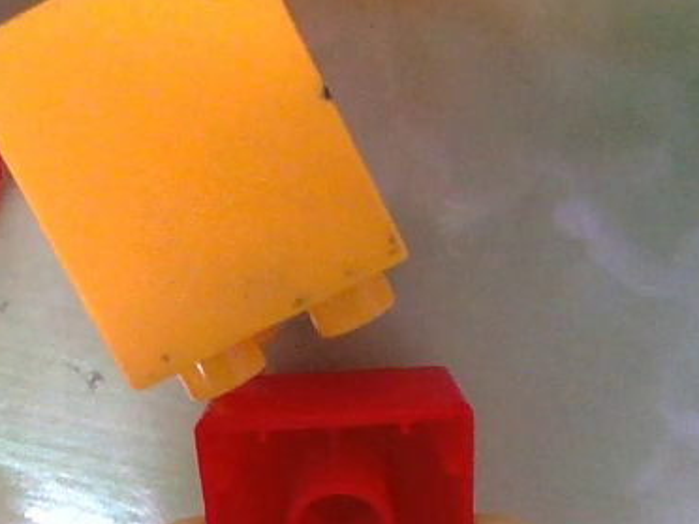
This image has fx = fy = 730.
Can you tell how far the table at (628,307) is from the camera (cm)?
11 centimeters from the camera.
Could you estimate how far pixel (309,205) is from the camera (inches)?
3 inches or so.
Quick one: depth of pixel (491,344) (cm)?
Pixel (491,344) sits about 11 centimeters away.
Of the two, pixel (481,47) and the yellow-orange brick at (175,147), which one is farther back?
Pixel (481,47) sits farther back.
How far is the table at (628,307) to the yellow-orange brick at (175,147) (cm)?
Just about 7 centimeters.
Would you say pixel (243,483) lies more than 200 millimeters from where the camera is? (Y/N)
N.
